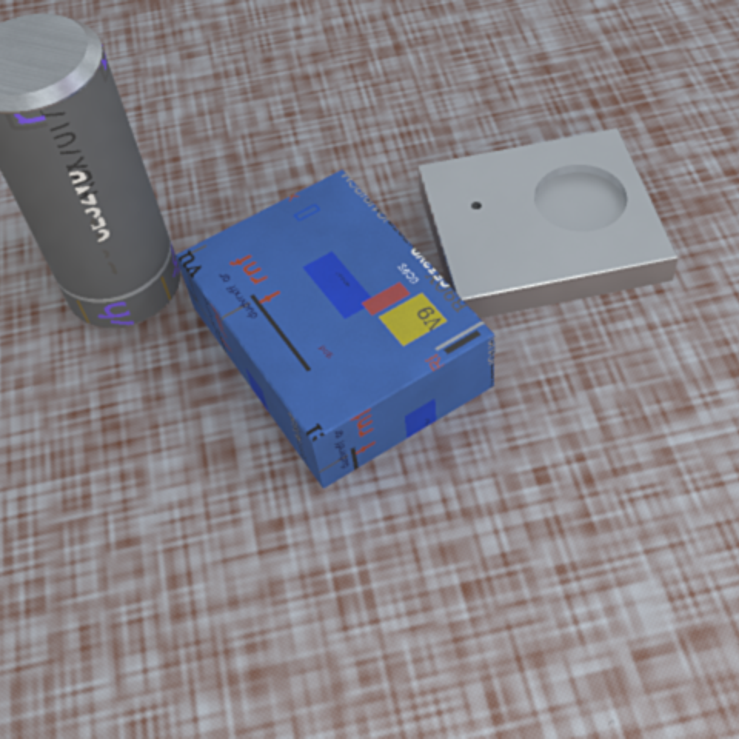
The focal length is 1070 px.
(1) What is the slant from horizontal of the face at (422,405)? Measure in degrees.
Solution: 90
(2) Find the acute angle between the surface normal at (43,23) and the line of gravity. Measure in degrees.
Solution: 0
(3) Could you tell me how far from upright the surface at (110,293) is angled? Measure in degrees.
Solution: 0
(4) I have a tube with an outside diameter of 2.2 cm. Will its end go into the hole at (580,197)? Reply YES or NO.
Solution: YES
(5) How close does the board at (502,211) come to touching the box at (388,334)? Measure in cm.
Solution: 0.8
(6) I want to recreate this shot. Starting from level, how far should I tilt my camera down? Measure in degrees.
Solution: 55
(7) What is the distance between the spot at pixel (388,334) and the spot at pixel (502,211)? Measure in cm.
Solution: 10.0
